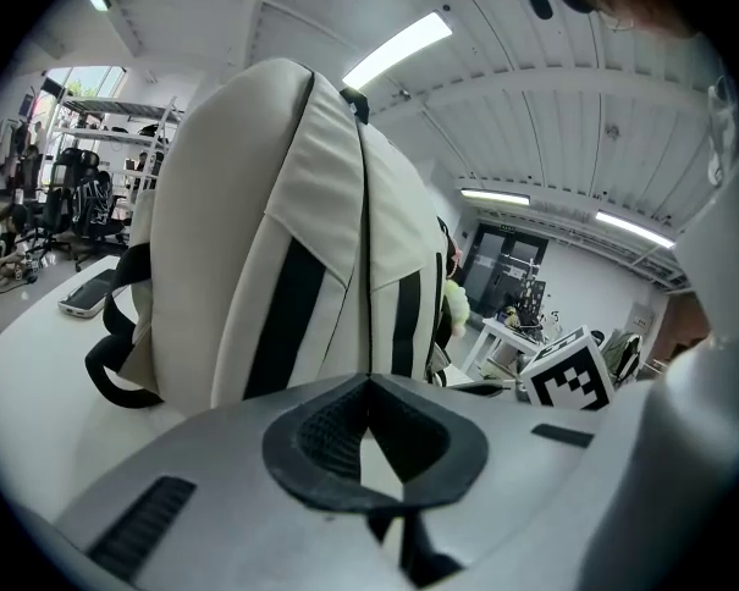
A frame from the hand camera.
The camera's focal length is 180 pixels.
Query: Checking: how far is point 453,408 from my camera right now? Tell me briefly.
Result: Close to 6.7 cm.
Query: Checking: how far is point 320,441 from my camera right now? Tell me briefly.
Result: Close to 6.5 cm.
Query: Checking: how far is point 444,167 from my camera right now? Tell me briefly.
Result: Close to 300.2 cm.
Query: Checking: how far is point 343,359 from my camera right now? Tell me briefly.
Result: Close to 13.5 cm.
Query: Checking: how far is point 257,180 from my camera right now? Tell me briefly.
Result: Close to 8.3 cm.
Query: Checking: how far is point 494,244 from my camera right now? Tell me briefly.
Result: Close to 438.7 cm.
Query: Find the depth of point 459,127. Tell me briefly.
Result: 179.3 cm from the camera.
Query: Find the distance between point 453,408 and point 459,127. Answer in a sentence.
Result: That's roughly 310.8 cm.
